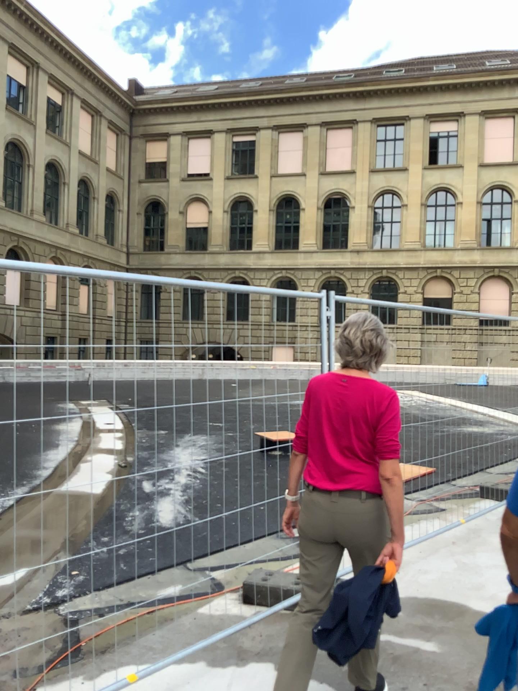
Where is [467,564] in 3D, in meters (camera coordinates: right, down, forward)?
(1.52, 1.62, 4.19)

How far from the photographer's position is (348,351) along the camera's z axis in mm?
2379

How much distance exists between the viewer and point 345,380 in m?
2.39

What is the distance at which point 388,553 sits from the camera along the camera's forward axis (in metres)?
2.26

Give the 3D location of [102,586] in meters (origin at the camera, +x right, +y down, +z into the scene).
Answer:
(-1.07, 1.64, 3.86)

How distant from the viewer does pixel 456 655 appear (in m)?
3.00

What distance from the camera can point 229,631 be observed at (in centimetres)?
322

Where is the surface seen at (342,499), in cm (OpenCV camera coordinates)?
(34, 63, 232)

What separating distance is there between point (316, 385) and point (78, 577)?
2433mm

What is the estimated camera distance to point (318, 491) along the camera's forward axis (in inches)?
93.9

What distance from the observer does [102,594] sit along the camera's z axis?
3.74m

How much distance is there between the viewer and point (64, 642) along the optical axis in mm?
3104

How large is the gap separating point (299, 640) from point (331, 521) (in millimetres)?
489

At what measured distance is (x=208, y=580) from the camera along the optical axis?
3.94 meters
